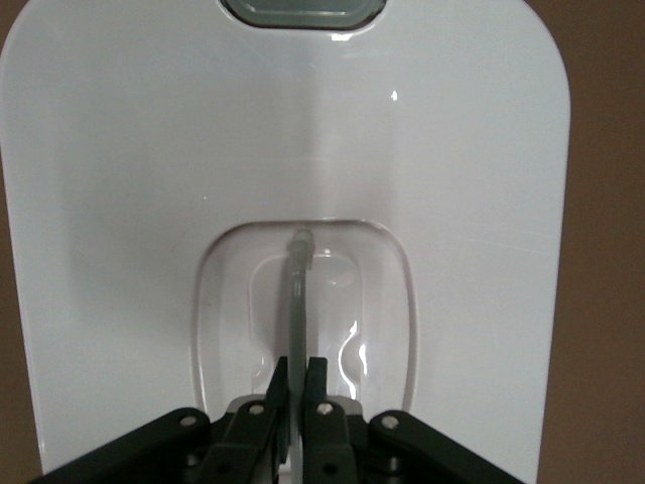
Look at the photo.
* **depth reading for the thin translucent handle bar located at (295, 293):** 17.2 centimetres.
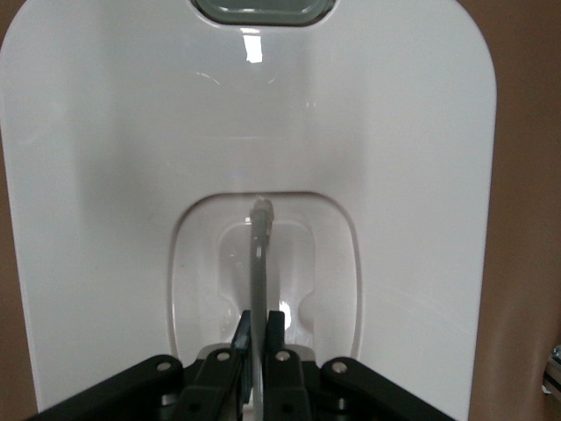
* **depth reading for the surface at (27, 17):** 13.1 centimetres.
